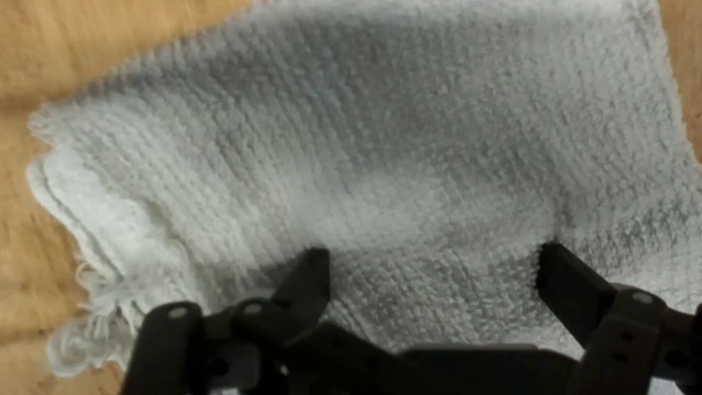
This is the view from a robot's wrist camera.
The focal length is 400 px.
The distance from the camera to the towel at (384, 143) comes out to 13 cm.
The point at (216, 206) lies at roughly 13 cm from the camera.
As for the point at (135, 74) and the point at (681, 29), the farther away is the point at (681, 29).
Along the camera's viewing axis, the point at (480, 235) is 14 cm out.
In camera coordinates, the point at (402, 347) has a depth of 15 cm.
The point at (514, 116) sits 14 cm from the camera.
